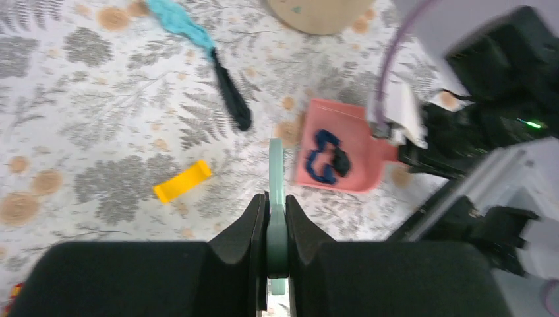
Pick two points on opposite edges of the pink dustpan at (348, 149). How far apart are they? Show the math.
True span ≈ 14.0 cm
Opposite edges: (341, 191), (357, 106)
Span in pixels = √((357 - 341)² + (191 - 106)²) = 86 px
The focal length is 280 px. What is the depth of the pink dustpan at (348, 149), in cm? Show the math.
Distance = focal length · true span / span in pixels = 280 · 14.0 / 86 = 45.6 cm
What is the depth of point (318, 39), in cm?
51.8
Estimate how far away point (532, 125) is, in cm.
24.9
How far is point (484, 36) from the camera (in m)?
0.240
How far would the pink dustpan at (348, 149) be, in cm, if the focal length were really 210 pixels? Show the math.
Distance = focal length · true span / span in pixels = 210 · 14.0 / 86 = 34.2 cm
